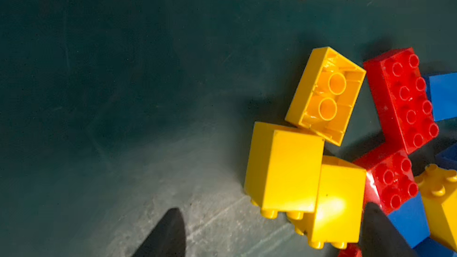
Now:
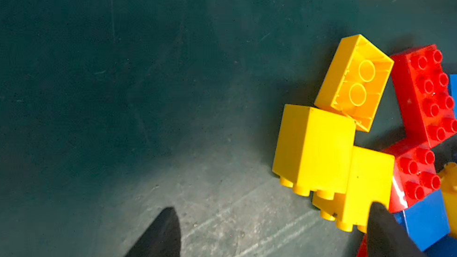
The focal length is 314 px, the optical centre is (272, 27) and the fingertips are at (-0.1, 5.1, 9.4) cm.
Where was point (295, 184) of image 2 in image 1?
[261, 207]
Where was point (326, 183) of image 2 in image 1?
[294, 203]
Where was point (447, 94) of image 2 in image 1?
[425, 98]
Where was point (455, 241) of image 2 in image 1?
[435, 244]
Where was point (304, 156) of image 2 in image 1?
[269, 179]
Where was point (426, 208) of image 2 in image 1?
[404, 214]
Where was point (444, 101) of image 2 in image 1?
[421, 105]
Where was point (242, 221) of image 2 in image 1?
[214, 241]
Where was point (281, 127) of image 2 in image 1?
[251, 146]
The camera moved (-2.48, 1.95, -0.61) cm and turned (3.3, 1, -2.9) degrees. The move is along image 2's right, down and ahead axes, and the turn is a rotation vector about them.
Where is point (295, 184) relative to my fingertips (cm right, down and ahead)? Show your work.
Match in image 1: (261, 207)
Lens distortion: small
Corrected for the turn = (261, 207) rotated by (-3.3, -1, 2.9) degrees = (245, 231)
Shift in x = 245 − 295 = -50 px
Pixels from centre = 245 − 272 = -27 px
Depth = (focal length × move right − pixels from centre × move ahead) ÷ shift = (314 × (-2.48) − (-27) × (-0.61)) ÷ (-50) = (-778.72 − 16.47) ÷ (-50) = -795.19 ÷ (-50) = 15.9 cm
Right of the camera ≈ 1.1 cm
Down from the camera ≈ 7.4 cm
From the fingertips = (right, down, depth) − fingertips = (1.1, 7.4, 15.9) − (-0.1, 5.1, 9.4) = (1.2, 2.3, 6.5) cm
Between the fingers? no
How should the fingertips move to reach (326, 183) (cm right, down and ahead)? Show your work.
Match in image 1: (294, 203)
Lens distortion: small
Corrected for the turn = (294, 203) rotated by (-3.3, -1, 2.9) degrees = (279, 228)
Shift in x = 279 − 326 = -47 px
Pixels from centre = 279 − 272 = 7 px
Depth = (focal length × move right − pixels from centre × move ahead) ÷ shift = (314 × (-2.48) − 7 × (-0.61)) ÷ (-47) = (-778.72 − (-4.27)) ÷ (-47) = -774.45 ÷ (-47) = 16.5 cm
Right of the camera ≈ 2.8 cm
Down from the camera ≈ 7.7 cm
From the fingertips = (right, down, depth) − fingertips = (2.8, 7.7, 16.5) − (-0.1, 5.1, 9.4) = (2.9, 2.6, 7.1) cm
Between the fingers? no
